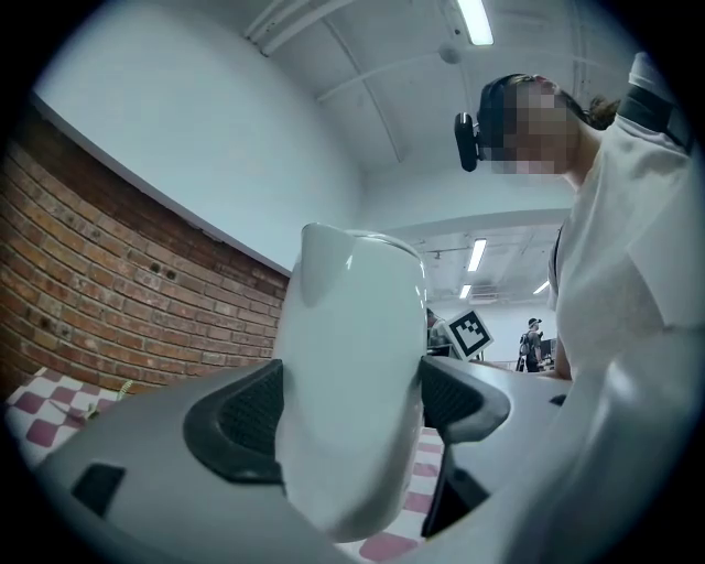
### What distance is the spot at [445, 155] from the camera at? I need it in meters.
1.46 m

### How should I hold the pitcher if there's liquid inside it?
Keep it upright and steady.

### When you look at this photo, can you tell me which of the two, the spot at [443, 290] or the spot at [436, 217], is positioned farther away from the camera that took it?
the spot at [443, 290]

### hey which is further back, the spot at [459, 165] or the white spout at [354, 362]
the spot at [459, 165]

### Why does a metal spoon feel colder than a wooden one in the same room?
Metal conducts heat away from your hand faster than wood does.

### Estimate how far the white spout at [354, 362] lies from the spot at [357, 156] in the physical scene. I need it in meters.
2.26 m

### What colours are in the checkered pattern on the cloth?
White and dark pink

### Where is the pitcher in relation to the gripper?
The pitcher is held between the two black pads of the gripper.

